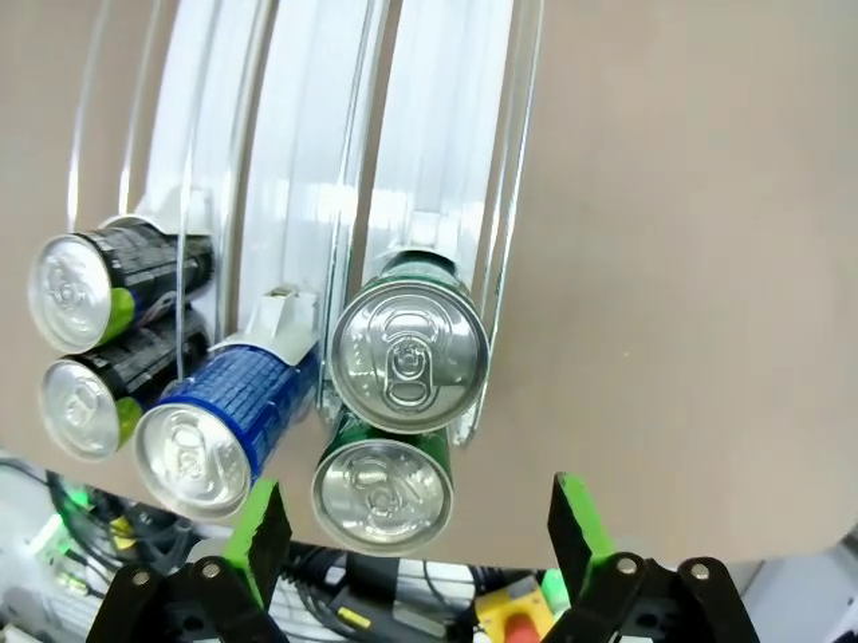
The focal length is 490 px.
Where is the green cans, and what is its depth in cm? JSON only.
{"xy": [409, 350], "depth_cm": 15.3}
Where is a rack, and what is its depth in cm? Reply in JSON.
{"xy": [443, 121], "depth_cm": 26.0}
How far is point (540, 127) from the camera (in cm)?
26.6
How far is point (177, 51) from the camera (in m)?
0.244
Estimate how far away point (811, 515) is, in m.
0.346
